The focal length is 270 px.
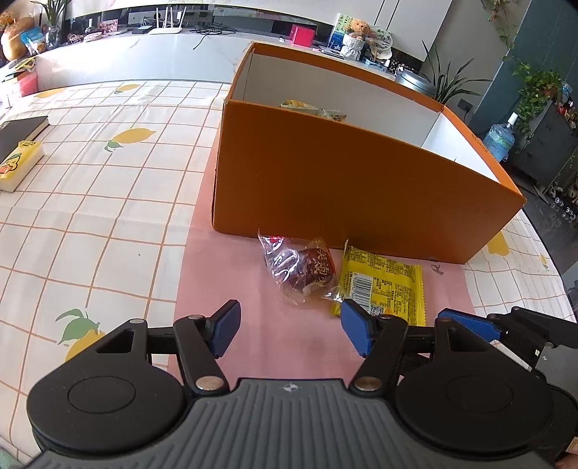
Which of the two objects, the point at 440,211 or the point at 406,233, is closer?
the point at 440,211

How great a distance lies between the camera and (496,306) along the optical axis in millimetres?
253

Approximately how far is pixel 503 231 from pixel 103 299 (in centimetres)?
55.9

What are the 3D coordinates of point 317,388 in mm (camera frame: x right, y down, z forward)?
(7, 36, 59)

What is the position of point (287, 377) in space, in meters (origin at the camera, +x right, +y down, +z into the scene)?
(-0.002, 0.089, 0.162)

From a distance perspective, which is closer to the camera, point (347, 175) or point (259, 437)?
point (259, 437)

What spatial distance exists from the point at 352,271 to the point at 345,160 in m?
0.092

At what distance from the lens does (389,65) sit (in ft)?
4.967

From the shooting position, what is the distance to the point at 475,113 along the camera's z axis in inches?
73.07

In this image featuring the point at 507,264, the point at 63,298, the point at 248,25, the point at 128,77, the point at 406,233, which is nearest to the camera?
the point at 63,298

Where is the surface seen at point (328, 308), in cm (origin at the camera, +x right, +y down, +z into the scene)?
(2.9, 5.1, 20.1)

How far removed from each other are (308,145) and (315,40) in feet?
6.155

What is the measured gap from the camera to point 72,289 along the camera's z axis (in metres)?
0.152

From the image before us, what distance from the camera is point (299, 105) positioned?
0.820ft

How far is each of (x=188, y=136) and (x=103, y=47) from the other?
5.275 ft

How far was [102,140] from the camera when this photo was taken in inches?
10.18

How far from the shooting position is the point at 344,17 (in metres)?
1.275

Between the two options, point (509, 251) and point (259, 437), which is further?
point (509, 251)

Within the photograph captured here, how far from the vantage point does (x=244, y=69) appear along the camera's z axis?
0.767ft

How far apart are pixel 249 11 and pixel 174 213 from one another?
1875mm

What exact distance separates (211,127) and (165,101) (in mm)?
115

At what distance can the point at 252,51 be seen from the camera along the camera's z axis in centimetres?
25.1

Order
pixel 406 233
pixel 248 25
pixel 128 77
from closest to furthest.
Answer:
pixel 406 233 → pixel 128 77 → pixel 248 25
